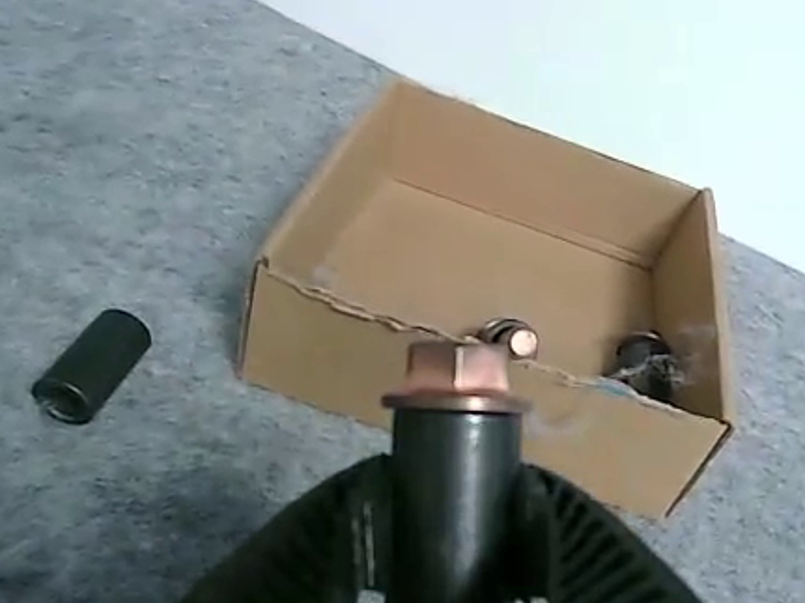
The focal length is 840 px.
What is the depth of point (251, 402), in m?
0.267
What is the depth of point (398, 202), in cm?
37.7
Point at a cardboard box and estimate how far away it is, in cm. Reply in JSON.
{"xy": [447, 219], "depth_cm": 37.9}
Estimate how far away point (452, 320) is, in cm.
32.7
